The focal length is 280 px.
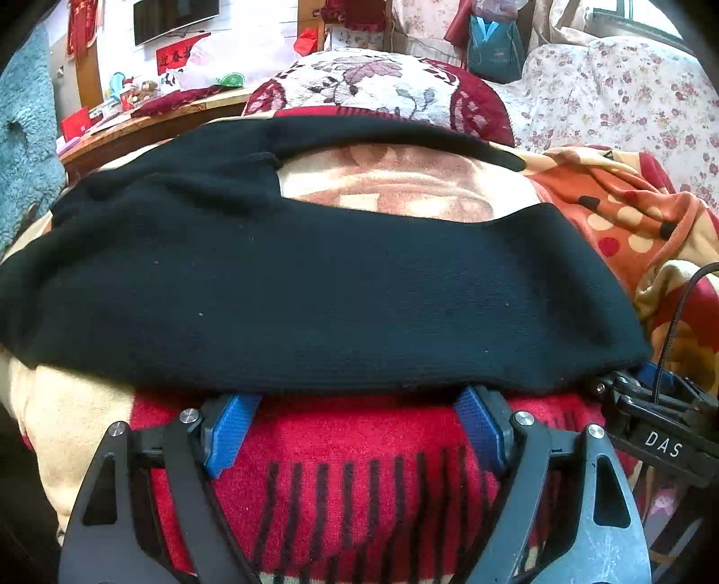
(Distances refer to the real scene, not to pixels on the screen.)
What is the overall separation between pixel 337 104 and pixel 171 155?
32.0cm

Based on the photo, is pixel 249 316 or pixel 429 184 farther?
pixel 429 184

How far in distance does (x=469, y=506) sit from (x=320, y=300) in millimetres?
102

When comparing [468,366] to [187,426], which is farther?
[468,366]

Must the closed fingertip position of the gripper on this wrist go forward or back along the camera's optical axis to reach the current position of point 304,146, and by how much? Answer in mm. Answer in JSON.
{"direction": "forward", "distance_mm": 74}

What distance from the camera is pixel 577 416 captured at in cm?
9.4

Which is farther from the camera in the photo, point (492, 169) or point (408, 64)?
point (408, 64)

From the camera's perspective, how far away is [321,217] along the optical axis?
0.470ft

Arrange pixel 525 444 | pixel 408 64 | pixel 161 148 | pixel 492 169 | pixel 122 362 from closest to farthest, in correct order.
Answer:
pixel 525 444
pixel 122 362
pixel 161 148
pixel 492 169
pixel 408 64

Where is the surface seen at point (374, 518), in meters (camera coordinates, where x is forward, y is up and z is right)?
(0.072, -0.078, 0.006)

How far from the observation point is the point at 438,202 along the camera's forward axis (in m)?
0.202

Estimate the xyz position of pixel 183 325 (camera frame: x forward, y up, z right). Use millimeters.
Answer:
(93, -13, -68)

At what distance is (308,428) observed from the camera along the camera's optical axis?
96 mm

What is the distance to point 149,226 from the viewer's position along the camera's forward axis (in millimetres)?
117

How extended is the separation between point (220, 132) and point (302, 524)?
0.905 ft

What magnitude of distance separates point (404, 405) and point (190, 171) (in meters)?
0.198

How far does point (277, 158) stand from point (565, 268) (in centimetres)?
22.1

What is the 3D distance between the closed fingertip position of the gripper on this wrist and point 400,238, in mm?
67

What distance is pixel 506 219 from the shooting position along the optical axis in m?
0.153

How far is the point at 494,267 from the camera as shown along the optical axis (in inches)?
5.11

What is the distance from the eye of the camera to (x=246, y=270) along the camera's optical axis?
115 millimetres

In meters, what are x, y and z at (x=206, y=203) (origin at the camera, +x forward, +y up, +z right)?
(0.136, 0.052, -0.086)

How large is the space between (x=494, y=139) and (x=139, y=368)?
1.858 feet

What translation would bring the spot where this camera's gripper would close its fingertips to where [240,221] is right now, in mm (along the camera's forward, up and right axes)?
(4, 73, -61)

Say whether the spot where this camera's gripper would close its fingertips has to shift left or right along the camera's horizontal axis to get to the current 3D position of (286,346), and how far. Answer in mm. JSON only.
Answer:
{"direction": "left", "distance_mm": 25}

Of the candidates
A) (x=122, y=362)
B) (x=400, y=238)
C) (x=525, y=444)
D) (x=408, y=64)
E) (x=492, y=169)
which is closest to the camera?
(x=525, y=444)

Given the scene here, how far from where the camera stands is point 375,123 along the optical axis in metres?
0.219
